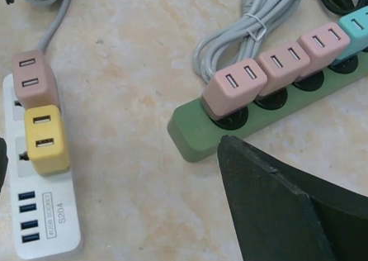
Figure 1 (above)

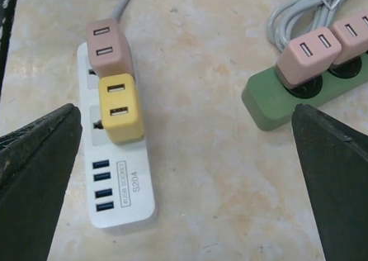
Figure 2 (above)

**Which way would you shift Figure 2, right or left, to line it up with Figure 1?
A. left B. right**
A

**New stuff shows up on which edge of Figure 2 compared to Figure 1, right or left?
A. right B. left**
B

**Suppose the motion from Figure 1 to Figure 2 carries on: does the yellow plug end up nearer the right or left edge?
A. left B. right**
B

